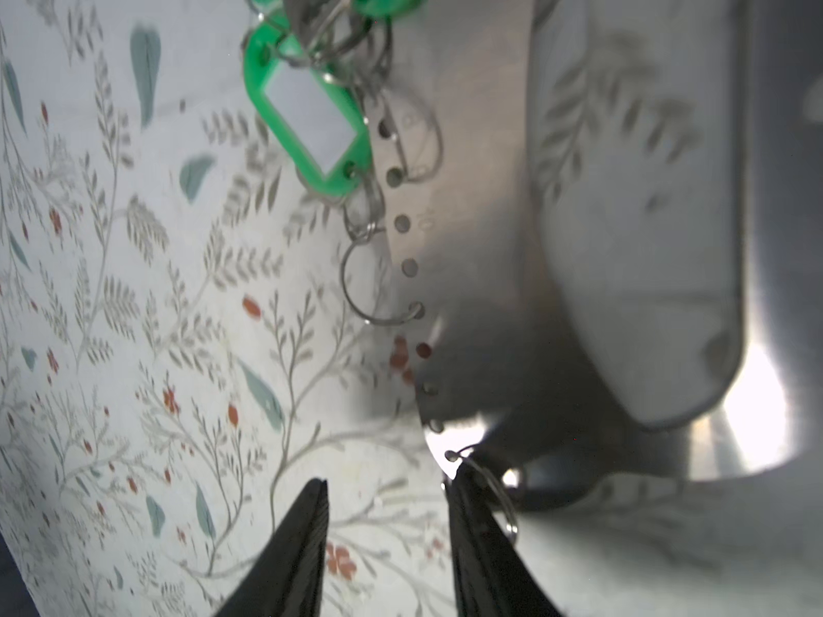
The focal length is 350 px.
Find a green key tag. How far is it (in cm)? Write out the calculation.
Pixel: (310, 112)
Edge pixels: (254, 31), (358, 182)
Size in pixels = √((358 − 254)² + (182 − 31)²) = 183 px
Physical size ≈ 5.1 cm
Distance from the camera = focal length × physical size / size in pixels = 350 × 5.1 / 183 = 9.8 cm
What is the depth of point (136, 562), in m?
0.247
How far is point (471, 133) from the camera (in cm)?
7.5
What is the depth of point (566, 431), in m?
0.080
